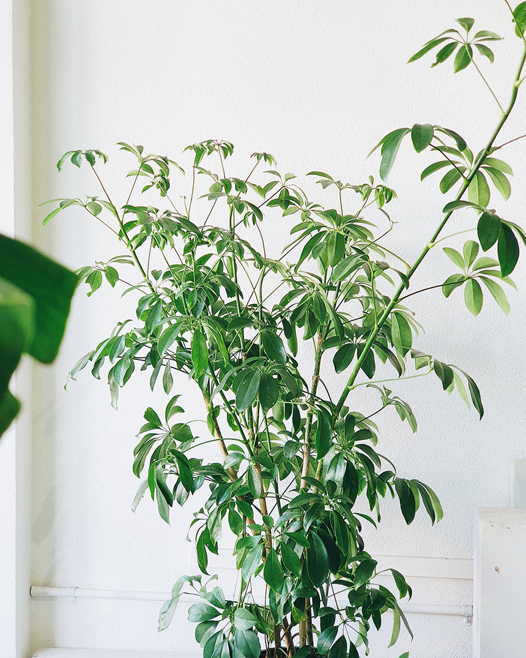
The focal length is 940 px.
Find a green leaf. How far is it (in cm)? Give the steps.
Position in the image: (317, 560)
Opposite edges: (314, 532), (318, 586)
Apparent span = √((318 − 314)² + (586 − 532)²) = 54 px
True span ≈ 13.2 cm
Distance = focal length × true span ÷ apparent span = 940 × 13.2 ÷ 54 = 229.8 cm
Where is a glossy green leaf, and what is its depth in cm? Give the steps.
Position in the image: (391, 150)
Opposite edges: (380, 177), (399, 128)
Apparent span = √((399 − 380)² + (177 − 128)²) = 53 px
True span ≈ 11.0 cm
Distance = focal length × true span ÷ apparent span = 940 × 11.0 ÷ 53 = 195.1 cm
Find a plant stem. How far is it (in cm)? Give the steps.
Position in the image: (310, 414)
Opposite edges: (303, 489), (321, 332)
Apparent span = √((321 − 303)² + (489 − 332)²) = 158 px
True span ≈ 43.9 cm
Distance = focal length × true span ÷ apparent span = 940 × 43.9 ÷ 158 = 261.2 cm
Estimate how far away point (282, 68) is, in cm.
330.3
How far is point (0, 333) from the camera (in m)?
0.989
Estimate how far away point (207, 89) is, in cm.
334.8
